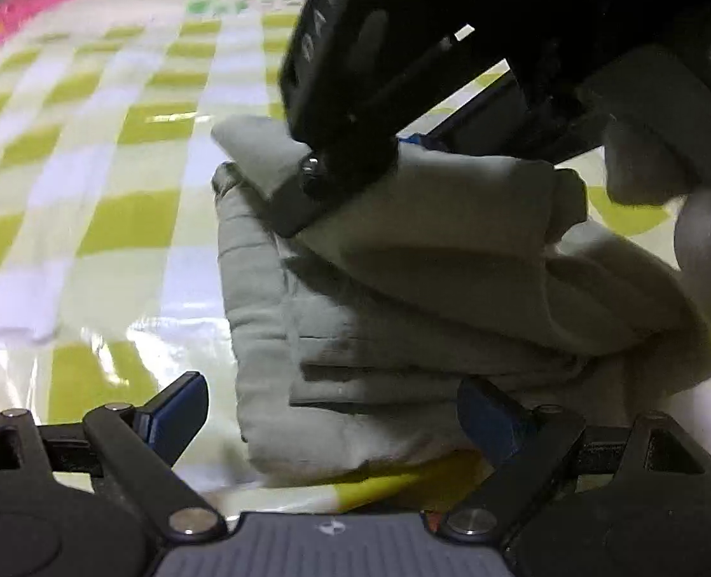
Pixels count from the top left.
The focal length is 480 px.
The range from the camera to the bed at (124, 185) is 27.3 centimeters.
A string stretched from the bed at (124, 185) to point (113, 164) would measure 3.0 centimeters.
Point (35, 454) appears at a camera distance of 6.9 centimeters.
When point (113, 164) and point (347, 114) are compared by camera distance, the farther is point (113, 164).
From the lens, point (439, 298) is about 14.4 centimeters away.
